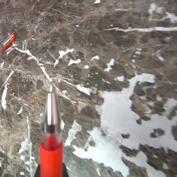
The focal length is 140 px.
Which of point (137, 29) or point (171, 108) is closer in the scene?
point (171, 108)

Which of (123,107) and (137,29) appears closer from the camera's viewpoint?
(123,107)

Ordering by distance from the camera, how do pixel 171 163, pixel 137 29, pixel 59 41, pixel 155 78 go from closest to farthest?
1. pixel 171 163
2. pixel 155 78
3. pixel 137 29
4. pixel 59 41

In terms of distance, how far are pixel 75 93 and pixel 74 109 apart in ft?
0.07

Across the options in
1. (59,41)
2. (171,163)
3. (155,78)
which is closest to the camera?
(171,163)

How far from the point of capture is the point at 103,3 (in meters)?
0.25

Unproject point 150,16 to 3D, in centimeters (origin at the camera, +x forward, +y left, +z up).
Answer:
(22.5, -8.3, 9.7)

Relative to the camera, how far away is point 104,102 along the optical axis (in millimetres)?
207

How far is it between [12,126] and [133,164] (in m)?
0.19

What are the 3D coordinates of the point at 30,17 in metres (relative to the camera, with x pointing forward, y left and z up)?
(0.279, 0.129, 0.149)

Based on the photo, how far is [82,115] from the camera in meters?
0.21

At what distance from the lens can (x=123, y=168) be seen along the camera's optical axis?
18.5cm

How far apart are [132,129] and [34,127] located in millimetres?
144

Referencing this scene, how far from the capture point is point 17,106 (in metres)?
0.23

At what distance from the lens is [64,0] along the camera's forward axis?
0.878 feet

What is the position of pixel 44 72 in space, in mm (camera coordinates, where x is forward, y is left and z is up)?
(238, 81, 28)

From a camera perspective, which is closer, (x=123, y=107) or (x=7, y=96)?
(x=123, y=107)

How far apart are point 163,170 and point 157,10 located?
192mm

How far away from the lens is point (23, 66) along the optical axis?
0.25m

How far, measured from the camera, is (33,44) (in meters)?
0.26

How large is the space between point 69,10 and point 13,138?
0.811ft

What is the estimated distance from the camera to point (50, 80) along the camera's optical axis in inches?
9.11

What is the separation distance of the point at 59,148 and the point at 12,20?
0.34m
